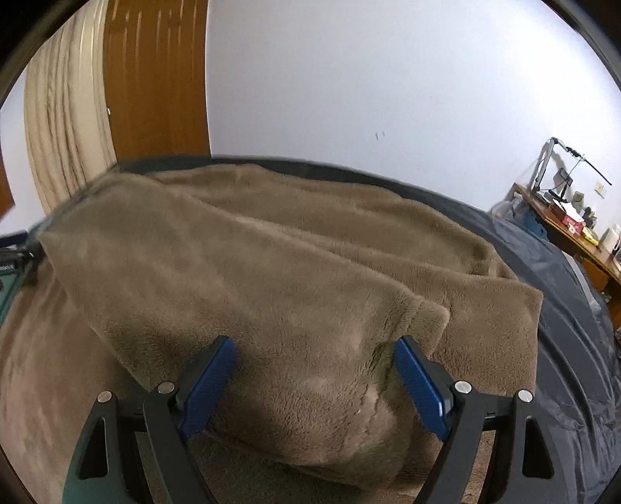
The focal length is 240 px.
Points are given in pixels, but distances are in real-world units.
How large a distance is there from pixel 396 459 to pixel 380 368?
0.049m

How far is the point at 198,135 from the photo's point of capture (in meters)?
1.315

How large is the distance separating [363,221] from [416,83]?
0.970 metres

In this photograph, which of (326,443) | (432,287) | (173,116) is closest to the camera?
(326,443)

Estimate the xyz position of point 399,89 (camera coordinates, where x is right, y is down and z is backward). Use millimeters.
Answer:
(362, -777, -745)

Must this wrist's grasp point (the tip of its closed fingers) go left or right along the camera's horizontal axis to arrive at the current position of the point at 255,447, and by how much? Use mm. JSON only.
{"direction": "left", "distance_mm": 29}

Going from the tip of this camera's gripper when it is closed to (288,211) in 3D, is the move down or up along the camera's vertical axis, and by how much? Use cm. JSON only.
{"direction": "up", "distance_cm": 9.4}

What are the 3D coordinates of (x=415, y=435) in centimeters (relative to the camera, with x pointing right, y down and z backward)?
(5.0, 8.1, -9.0)

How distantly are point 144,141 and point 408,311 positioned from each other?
1.553 m

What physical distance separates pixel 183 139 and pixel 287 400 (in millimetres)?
1758

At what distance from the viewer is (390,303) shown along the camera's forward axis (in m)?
0.131

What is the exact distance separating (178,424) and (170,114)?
1.677m

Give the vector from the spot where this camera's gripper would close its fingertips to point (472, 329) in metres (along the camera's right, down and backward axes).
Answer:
(0.103, 0.002, 0.000)

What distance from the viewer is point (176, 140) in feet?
3.967

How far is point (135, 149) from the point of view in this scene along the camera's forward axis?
3.041 ft

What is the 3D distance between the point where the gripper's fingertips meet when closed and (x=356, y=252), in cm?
7.8

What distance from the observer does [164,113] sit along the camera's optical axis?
39.54 inches

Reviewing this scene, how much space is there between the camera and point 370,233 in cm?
20.7

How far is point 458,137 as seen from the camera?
808 millimetres

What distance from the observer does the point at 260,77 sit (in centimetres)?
89.5

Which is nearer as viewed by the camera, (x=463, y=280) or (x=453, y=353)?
(x=453, y=353)

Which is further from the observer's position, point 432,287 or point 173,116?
point 173,116

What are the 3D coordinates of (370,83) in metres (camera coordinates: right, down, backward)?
(0.241, -0.813, -0.769)

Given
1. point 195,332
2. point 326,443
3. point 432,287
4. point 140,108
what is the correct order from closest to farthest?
point 326,443, point 195,332, point 432,287, point 140,108

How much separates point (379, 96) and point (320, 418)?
1.123 m

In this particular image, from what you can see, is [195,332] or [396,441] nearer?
[396,441]

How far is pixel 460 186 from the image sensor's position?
96.9 cm
